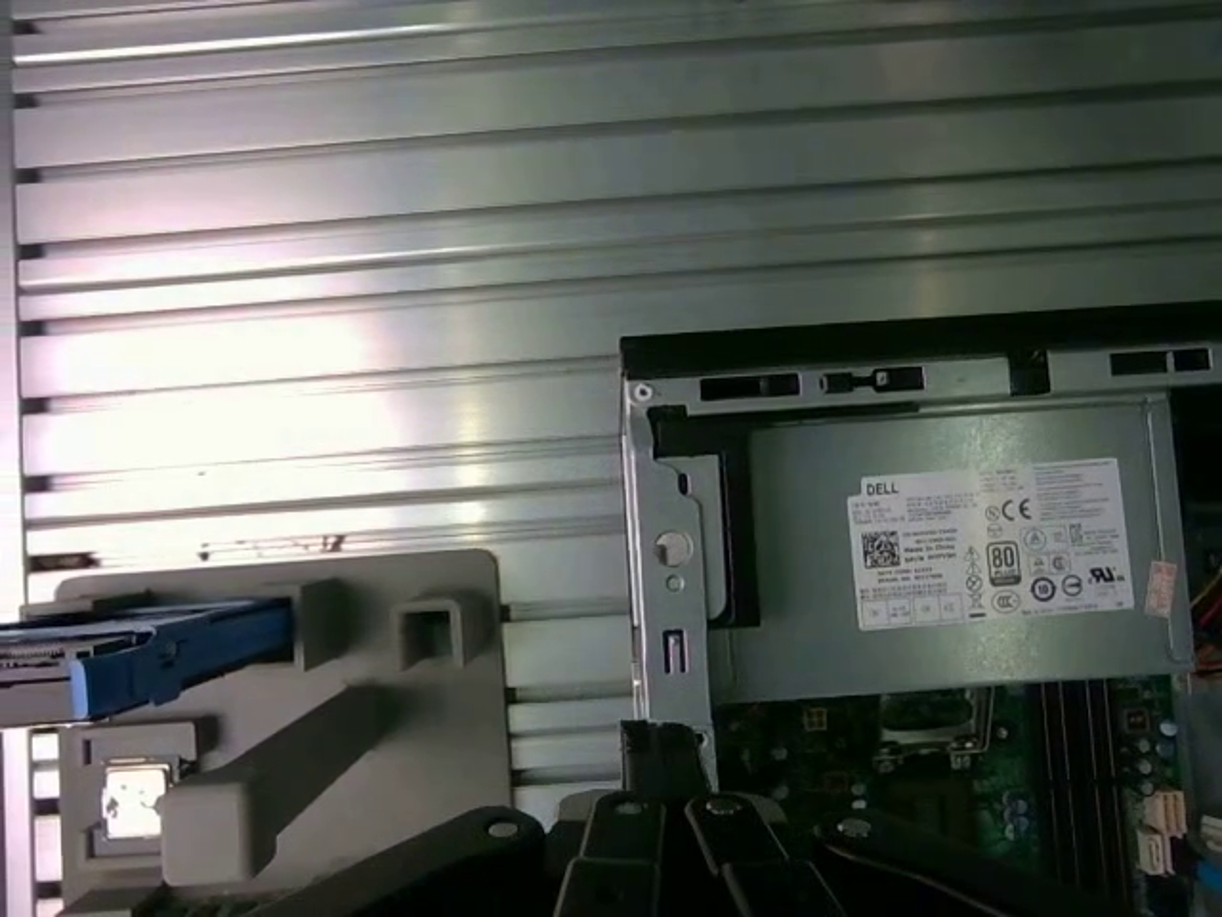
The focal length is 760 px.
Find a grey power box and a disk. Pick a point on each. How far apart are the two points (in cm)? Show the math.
Grey power box: pixel (938, 574), depth ≈ 21.0 cm
Disk: pixel (163, 648), depth ≈ 23.8 cm
Difference across the image ≈ 23.6 cm
Depth difference = 23.8 - 21.0 = 2.8 cm
Straight-line distance = √(difference across the image² + depth difference²) = √(23.6² + 2.8²) = 23.8 cm
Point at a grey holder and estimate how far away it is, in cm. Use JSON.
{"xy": [361, 726], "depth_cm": 34.3}
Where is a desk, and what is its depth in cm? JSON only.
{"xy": [382, 287], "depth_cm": 37.9}
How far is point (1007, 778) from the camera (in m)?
0.342
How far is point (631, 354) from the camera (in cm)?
20.2
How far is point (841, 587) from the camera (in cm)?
21.0
